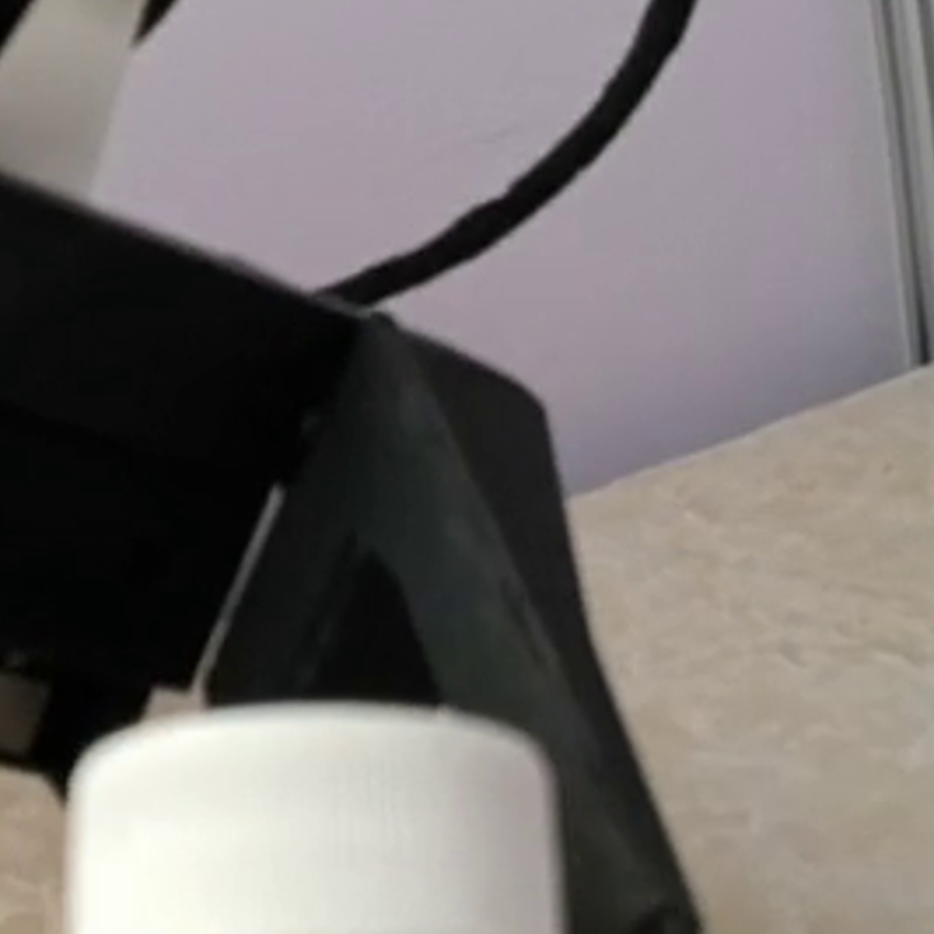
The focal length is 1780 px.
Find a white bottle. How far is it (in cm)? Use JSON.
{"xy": [313, 890], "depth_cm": 7.8}
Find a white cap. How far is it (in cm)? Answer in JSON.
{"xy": [243, 834], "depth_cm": 8.0}
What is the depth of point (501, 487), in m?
0.163
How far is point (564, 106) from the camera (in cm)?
88.6
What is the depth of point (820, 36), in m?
0.932
